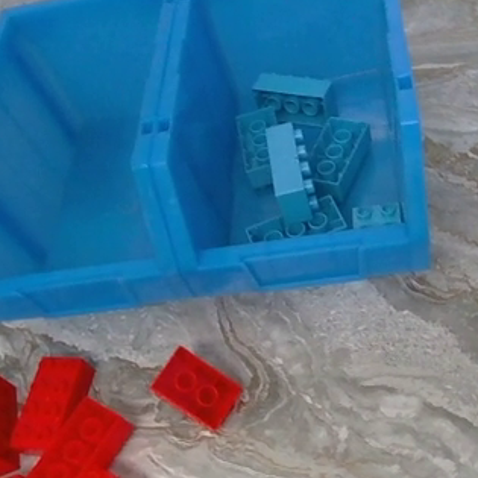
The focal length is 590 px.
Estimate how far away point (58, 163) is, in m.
0.498
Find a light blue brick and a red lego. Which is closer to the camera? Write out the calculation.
Light blue brick: pixel (252, 123), depth ≈ 46.5 cm
Red lego: pixel (188, 384), depth ≈ 36.4 cm
Comparison: 36.4 < 46.5
Answer: red lego
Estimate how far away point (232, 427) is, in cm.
36.7
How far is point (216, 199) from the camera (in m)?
0.416
